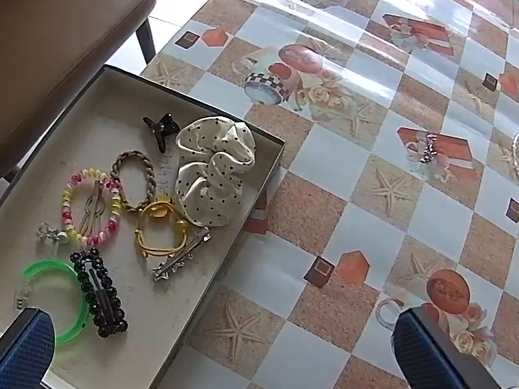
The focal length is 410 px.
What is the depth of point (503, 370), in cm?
31.3
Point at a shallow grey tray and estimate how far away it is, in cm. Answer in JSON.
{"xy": [103, 376], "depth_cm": 31.9}
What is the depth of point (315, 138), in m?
0.408
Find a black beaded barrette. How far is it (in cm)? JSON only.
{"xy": [96, 284], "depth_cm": 33.6}
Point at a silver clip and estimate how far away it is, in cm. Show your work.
Location: (176, 260)
Edge pixels: (154, 280), (209, 232)
Apparent size = √((209 - 154)² + (280 - 232)²) = 73 px
Physical size ≈ 6.5 cm
Distance from the camera = focal length × physical size / apparent size = 410 × 6.5 / 73 = 36.5 cm
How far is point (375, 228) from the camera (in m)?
0.371
